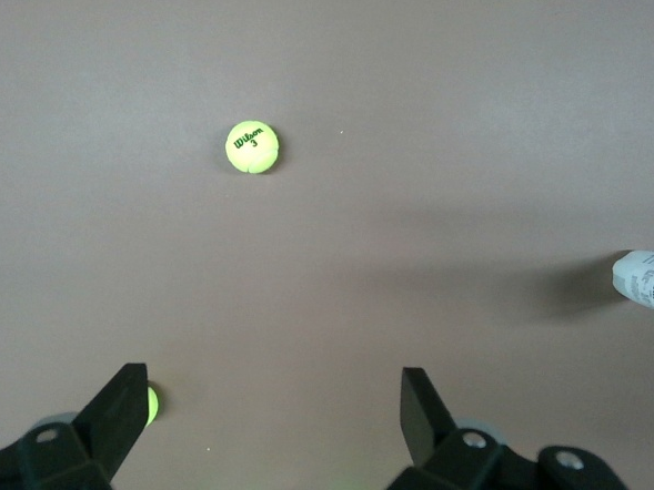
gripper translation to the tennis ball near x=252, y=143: 2.1 in left, then 5.3 in up, then 15.2 in forward.
